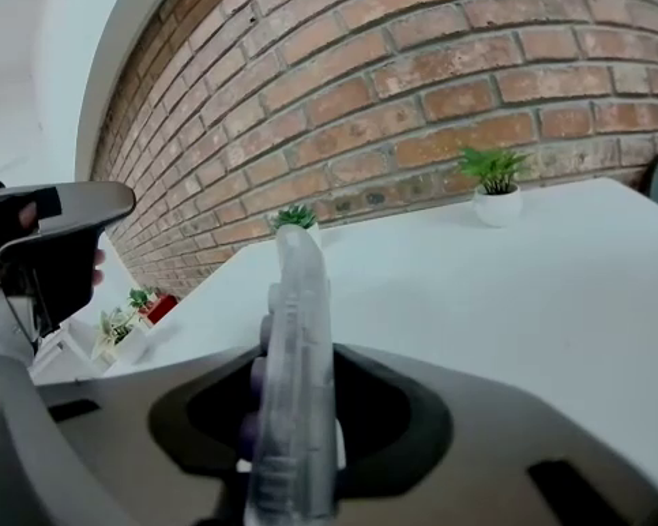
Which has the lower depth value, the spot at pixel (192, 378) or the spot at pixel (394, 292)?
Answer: The spot at pixel (192, 378).
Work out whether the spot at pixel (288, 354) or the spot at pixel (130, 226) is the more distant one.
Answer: The spot at pixel (130, 226).
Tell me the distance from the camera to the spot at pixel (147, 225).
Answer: 69.9 centimetres.
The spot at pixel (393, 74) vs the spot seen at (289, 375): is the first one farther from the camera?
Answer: Yes.
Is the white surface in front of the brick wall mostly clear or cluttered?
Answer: The white surface is mostly clear, with only small potted plants on it.
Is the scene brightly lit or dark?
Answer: The scene is brightly lit.
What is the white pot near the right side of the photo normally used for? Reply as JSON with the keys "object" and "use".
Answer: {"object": "white pot", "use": "holding a plant"}
